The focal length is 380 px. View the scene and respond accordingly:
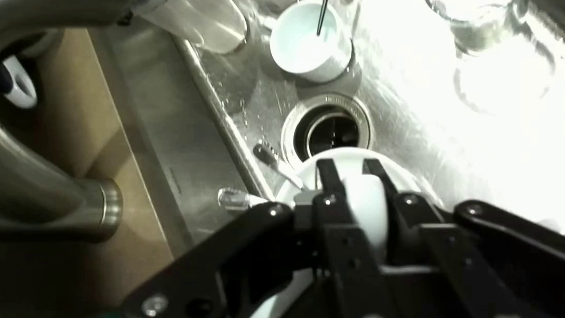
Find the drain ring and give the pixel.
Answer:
[288,136]

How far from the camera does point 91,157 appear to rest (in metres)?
0.40

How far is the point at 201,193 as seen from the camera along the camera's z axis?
1.396 ft

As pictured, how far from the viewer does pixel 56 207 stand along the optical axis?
328mm

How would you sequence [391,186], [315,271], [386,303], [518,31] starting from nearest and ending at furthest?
1. [386,303]
2. [315,271]
3. [391,186]
4. [518,31]

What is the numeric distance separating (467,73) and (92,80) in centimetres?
41.4

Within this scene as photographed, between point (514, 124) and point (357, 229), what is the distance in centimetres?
35.4

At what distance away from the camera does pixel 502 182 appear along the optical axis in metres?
0.38

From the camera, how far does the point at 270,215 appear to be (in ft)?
0.39

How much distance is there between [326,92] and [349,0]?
12.3 cm

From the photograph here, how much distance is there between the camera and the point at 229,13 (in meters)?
0.52

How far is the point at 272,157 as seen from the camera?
0.42 meters

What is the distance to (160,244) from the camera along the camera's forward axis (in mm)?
337

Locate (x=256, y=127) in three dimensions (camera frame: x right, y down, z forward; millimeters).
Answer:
(-36, -45, 532)

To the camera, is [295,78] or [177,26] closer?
[177,26]

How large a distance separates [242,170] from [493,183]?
294mm

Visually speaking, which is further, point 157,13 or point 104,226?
point 157,13

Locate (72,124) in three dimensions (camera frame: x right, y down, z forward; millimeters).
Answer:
(-235, -38, 427)
